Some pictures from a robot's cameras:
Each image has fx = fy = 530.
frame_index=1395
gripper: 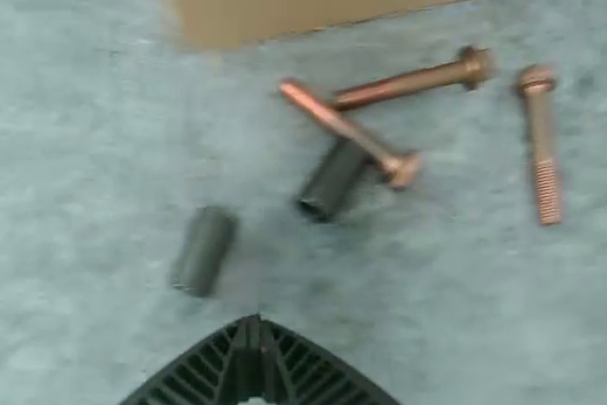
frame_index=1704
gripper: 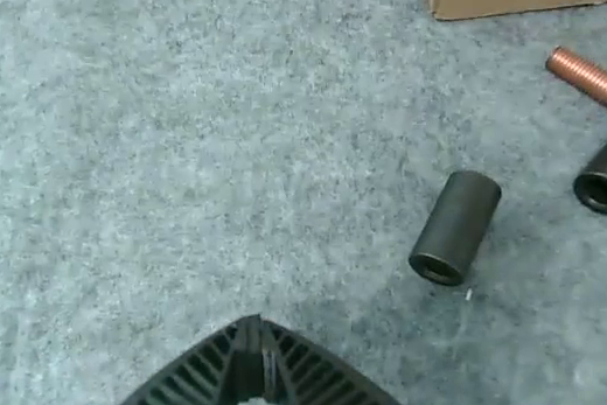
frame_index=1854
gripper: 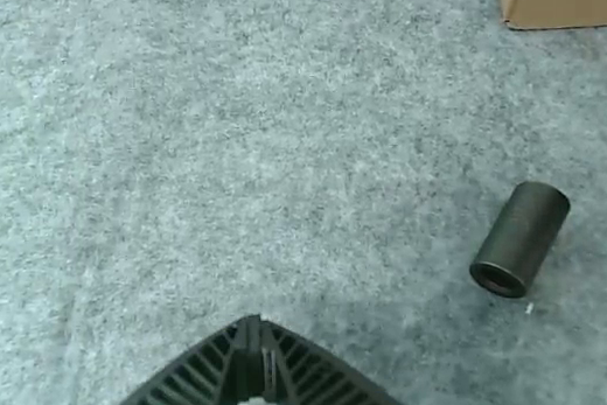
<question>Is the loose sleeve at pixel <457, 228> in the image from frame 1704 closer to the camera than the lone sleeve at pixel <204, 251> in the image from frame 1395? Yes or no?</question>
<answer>Yes.</answer>
